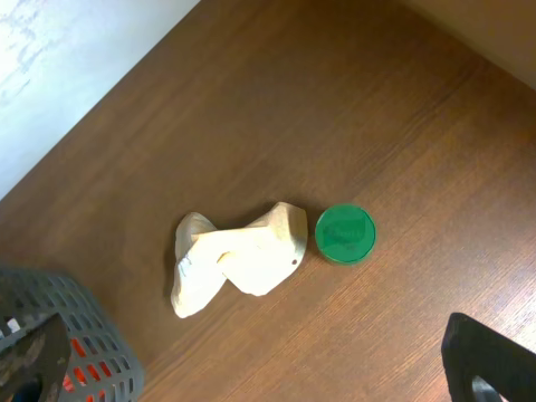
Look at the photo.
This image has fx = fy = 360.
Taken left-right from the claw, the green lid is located 9.3 cm to the right.
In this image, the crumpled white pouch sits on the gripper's left.
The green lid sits 39.9 cm from the camera.
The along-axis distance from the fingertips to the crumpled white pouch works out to 30.8 cm.
